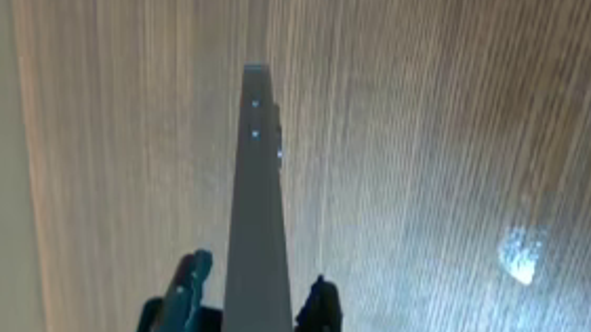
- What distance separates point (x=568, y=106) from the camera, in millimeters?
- The depth is 286 mm.
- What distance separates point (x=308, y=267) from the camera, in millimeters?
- The depth is 403 mm.
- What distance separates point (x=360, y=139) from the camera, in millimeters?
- The depth is 352 mm.
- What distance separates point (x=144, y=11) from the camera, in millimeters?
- The depth is 414 mm.
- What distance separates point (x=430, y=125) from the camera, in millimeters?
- The depth is 326 mm.
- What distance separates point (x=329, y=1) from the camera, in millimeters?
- The depth is 336 mm.
